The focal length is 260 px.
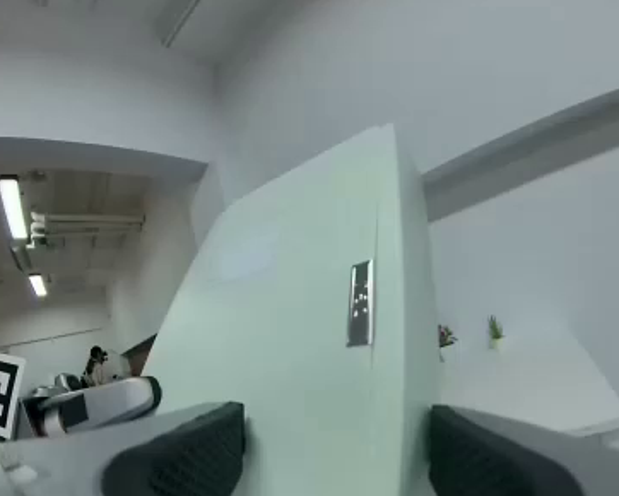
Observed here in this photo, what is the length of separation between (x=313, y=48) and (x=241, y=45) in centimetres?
82.3

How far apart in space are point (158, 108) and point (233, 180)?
65.9 cm

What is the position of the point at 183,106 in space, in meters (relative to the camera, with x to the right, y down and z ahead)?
(-0.837, -0.944, 1.565)

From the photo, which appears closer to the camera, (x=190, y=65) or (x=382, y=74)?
(x=382, y=74)

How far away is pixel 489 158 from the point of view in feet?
2.94

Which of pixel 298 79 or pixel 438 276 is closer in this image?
pixel 438 276

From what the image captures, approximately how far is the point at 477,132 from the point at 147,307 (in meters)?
3.69

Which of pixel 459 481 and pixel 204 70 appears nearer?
pixel 459 481

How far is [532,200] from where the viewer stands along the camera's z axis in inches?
31.02

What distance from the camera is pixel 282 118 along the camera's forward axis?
1.41 metres

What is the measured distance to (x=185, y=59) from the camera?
170.3cm

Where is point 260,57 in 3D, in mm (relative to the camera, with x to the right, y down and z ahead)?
(-347, -1300, 1578)

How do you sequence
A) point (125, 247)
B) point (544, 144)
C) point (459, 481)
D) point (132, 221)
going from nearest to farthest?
point (459, 481), point (544, 144), point (132, 221), point (125, 247)

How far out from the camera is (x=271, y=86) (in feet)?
4.89

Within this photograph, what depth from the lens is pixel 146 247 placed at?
298.5 cm

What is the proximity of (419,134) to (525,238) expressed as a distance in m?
0.58

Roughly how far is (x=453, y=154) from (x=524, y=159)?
316mm

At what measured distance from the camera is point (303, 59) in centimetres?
133.1

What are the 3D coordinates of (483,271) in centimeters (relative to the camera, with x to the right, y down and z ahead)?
(69.7, 8.0, 90.4)

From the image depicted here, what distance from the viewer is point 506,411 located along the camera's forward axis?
706 mm

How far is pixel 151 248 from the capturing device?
2.85 m

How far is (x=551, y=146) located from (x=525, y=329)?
73.1 centimetres

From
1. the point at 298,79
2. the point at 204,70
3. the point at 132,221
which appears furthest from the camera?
the point at 132,221
